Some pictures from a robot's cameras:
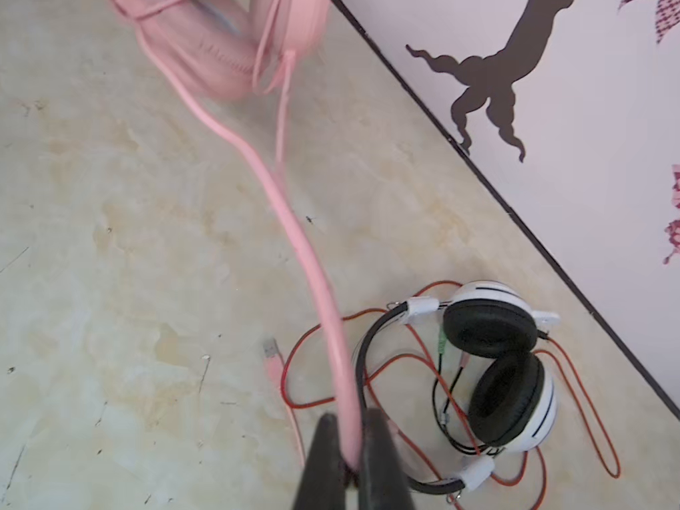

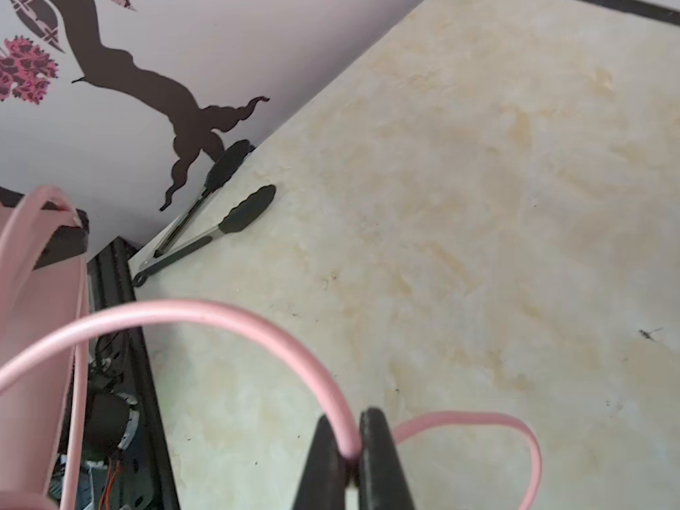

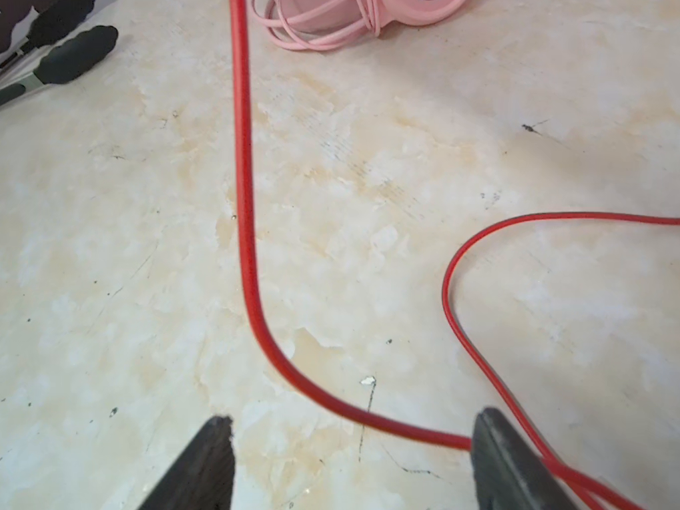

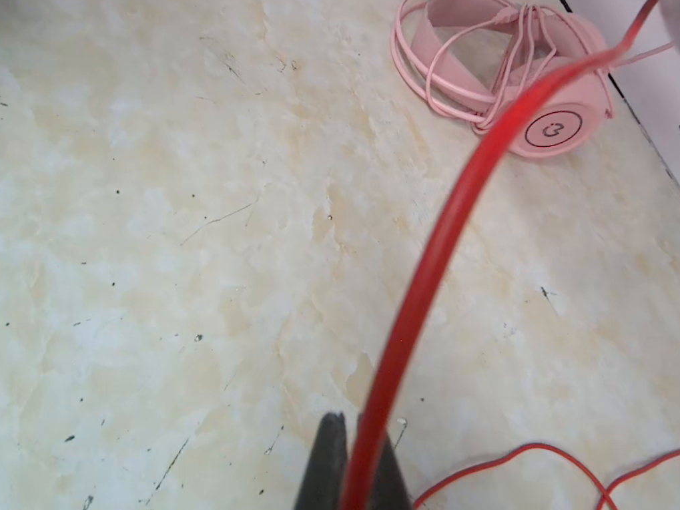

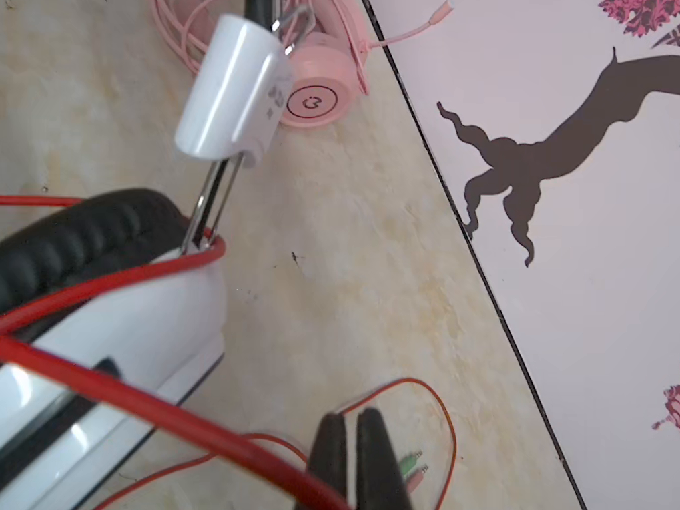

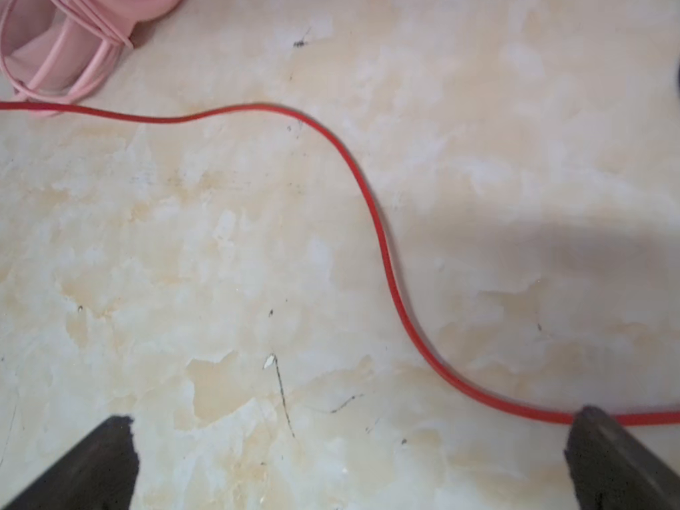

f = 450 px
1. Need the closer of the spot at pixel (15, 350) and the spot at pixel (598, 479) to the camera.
The spot at pixel (598, 479)
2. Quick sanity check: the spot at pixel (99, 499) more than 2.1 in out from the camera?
Yes
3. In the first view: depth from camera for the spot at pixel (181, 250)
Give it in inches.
17.9 in
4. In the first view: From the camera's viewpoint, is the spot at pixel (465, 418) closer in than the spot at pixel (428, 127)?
Yes
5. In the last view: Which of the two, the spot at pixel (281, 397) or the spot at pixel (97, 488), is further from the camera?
The spot at pixel (281, 397)
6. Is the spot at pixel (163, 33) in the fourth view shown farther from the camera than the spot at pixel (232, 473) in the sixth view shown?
Yes
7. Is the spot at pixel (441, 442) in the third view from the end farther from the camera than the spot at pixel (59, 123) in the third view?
No
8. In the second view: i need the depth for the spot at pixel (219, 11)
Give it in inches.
24.6 in
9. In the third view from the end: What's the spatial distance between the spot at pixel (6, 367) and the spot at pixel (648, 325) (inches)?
20.2 in
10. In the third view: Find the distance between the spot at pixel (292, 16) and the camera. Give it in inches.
14.1 in
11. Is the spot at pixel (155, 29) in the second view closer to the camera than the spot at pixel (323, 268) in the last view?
No
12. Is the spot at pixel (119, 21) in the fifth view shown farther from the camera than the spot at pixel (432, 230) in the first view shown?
No
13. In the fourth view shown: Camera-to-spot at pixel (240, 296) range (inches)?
12.3 in
